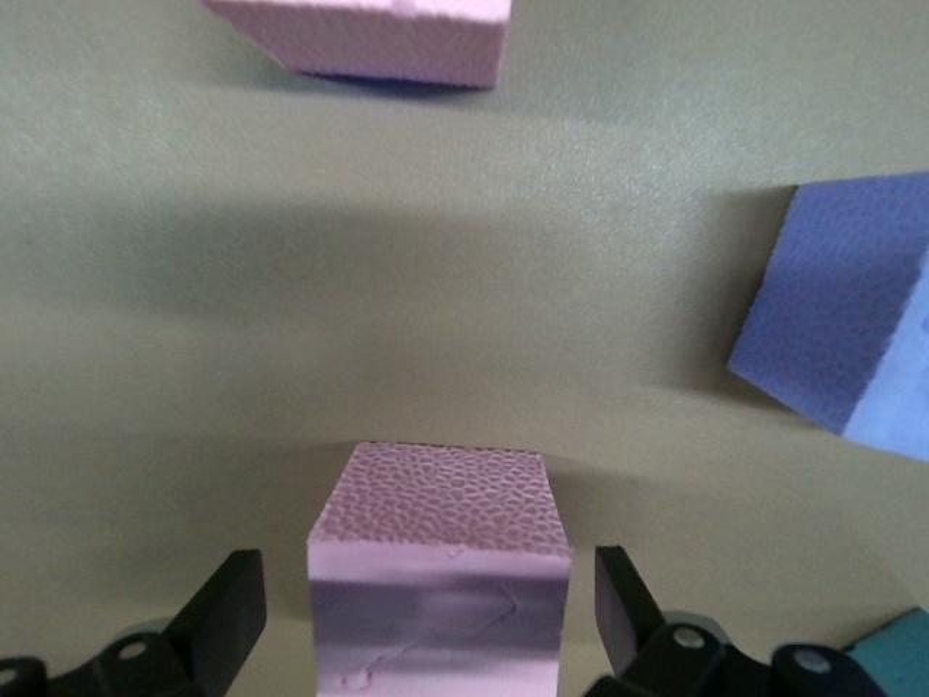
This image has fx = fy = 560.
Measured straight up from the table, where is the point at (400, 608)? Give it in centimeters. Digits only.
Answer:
5.9
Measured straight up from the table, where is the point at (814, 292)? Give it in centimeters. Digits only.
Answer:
2.7
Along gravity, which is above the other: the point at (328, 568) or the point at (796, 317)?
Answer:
point at (328, 568)
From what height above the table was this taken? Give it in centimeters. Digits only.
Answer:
16.9
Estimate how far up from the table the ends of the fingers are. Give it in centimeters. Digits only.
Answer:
2.4
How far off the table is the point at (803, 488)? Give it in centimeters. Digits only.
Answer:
0.0
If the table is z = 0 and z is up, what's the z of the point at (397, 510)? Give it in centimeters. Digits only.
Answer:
4.0
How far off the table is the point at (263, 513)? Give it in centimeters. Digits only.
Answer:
0.0
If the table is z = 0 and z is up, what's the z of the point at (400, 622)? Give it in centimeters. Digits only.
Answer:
5.9
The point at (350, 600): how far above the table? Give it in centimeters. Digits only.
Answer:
5.8
